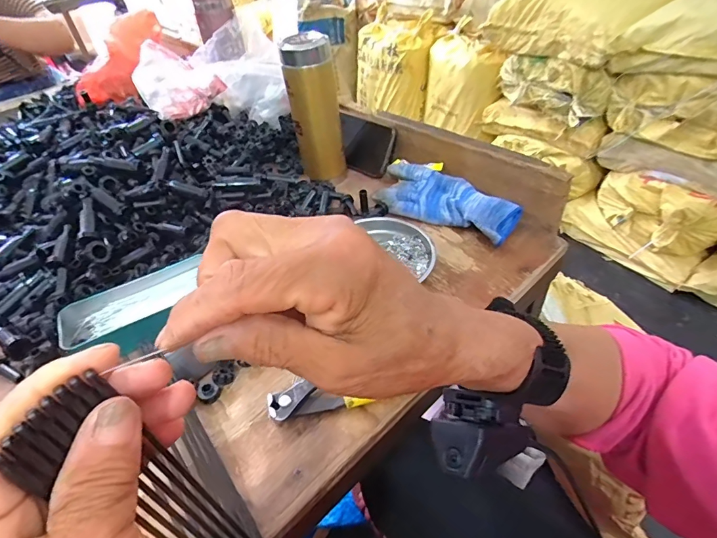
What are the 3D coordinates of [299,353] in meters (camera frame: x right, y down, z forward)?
(-0.022, 0.032, 0.160)

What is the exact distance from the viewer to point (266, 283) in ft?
0.476

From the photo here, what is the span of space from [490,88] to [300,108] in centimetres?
133.9

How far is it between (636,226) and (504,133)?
2.057 ft

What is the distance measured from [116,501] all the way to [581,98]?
5.523ft

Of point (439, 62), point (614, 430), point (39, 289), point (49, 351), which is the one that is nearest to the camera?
point (614, 430)

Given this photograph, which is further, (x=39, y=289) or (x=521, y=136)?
(x=521, y=136)

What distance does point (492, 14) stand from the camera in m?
1.472

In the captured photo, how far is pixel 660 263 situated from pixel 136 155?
173.7 cm

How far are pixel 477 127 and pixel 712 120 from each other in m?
0.801

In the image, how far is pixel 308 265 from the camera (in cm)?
14.7

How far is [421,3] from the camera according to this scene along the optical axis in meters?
1.798

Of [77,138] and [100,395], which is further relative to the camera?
[77,138]

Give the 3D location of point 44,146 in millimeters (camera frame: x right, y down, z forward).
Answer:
(-485, -190, 650)

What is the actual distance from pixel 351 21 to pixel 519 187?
74.54 inches

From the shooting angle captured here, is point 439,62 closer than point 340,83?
Yes

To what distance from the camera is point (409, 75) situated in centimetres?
188.3

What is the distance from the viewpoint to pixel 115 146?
60.6 centimetres

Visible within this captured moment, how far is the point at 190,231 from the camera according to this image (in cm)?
51.8

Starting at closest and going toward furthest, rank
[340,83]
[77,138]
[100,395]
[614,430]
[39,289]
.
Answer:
[100,395], [614,430], [39,289], [77,138], [340,83]

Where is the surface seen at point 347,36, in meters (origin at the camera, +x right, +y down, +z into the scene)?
(-0.059, -1.185, 2.138)

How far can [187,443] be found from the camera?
0.333 m

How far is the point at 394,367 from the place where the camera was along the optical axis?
164 mm
